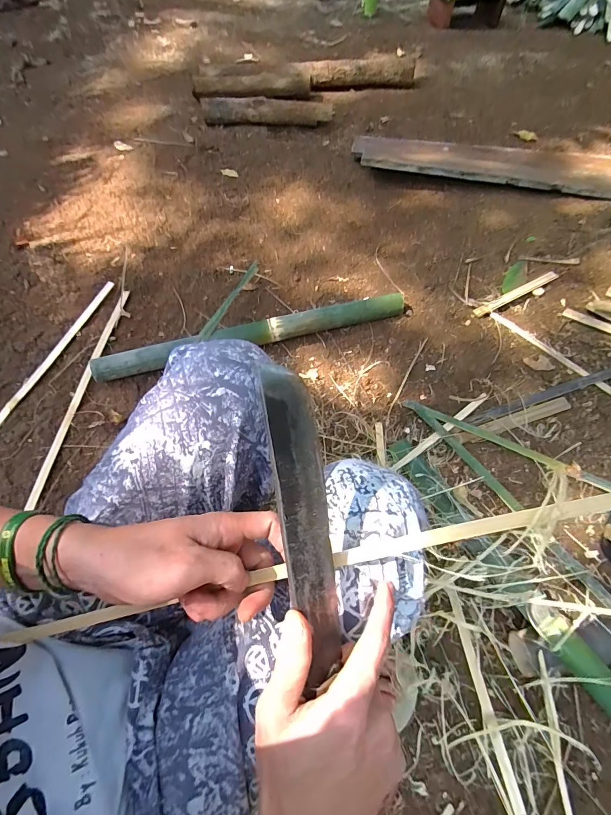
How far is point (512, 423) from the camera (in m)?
0.78
